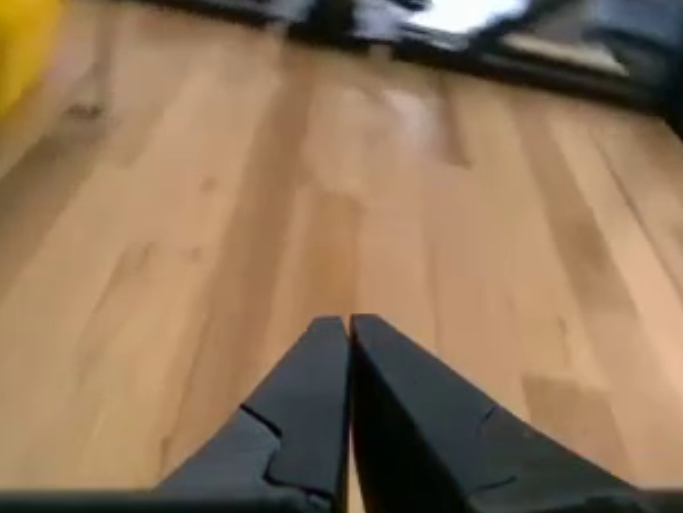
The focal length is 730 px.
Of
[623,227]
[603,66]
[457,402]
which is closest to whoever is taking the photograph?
[457,402]

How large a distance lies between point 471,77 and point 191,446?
55.3cm

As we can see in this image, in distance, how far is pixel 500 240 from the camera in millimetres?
501

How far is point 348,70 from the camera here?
2.271ft

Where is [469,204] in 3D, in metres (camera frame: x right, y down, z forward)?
(0.090, -0.038, 0.531)

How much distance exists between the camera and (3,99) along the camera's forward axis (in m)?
0.374

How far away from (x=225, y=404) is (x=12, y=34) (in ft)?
0.694

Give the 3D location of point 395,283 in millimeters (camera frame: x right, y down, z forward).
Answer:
(30, 15, 433)

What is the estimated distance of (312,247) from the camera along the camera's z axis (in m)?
0.443

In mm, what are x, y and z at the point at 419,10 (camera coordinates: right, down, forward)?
(81, -260, 763)

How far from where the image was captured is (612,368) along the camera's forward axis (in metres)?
0.419

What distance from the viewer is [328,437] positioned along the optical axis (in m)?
0.069

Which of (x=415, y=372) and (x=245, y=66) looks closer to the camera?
(x=415, y=372)

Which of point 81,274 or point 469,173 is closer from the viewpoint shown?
point 81,274

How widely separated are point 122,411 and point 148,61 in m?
0.384

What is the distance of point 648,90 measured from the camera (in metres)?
0.782

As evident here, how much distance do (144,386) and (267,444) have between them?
273mm

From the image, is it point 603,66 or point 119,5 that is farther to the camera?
point 603,66

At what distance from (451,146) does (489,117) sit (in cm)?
9.1

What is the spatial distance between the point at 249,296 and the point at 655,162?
1.489 ft

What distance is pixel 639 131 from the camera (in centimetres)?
73.7

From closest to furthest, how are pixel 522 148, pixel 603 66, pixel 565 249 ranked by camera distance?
pixel 565 249 < pixel 522 148 < pixel 603 66

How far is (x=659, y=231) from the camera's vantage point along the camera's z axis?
0.569 m
